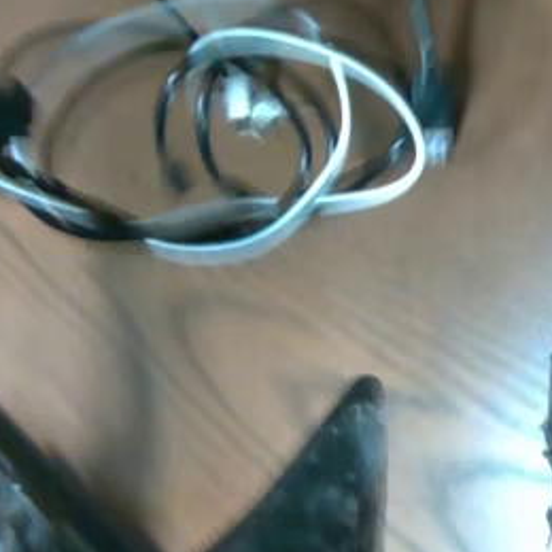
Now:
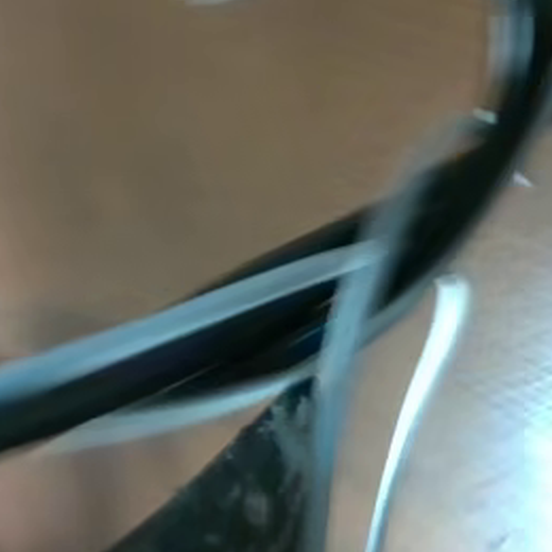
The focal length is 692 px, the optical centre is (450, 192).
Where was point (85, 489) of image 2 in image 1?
[128, 375]
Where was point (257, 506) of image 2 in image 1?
on the gripper
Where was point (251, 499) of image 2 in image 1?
on the gripper
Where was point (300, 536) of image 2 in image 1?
on the gripper
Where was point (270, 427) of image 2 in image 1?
on the gripper
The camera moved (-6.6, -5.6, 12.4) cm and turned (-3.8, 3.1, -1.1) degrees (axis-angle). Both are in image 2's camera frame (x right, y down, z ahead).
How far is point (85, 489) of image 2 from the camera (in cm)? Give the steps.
Match in image 1: (128, 375)
Lens distortion: small
Corrected for the turn = (128, 375) rotated by (3.8, -3.1, 1.1) degrees = (83, 324)
Parallax in y = 324 - 489 = -165 px
Pixels from centre = 324 - 192 = 132 px
Depth = (focal length × move down - pixels from centre × move ahead) / parallax = (692 × (-5.6) - 132 × 12.4) / (-165) = (-3875.2 - 1636.8) / (-165) = -5512 / (-165) = 33.4 cm
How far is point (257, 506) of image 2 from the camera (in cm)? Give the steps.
Match in image 1: it moves with the camera, so can't triangulate
Depth by eye ≈ 7.0 cm
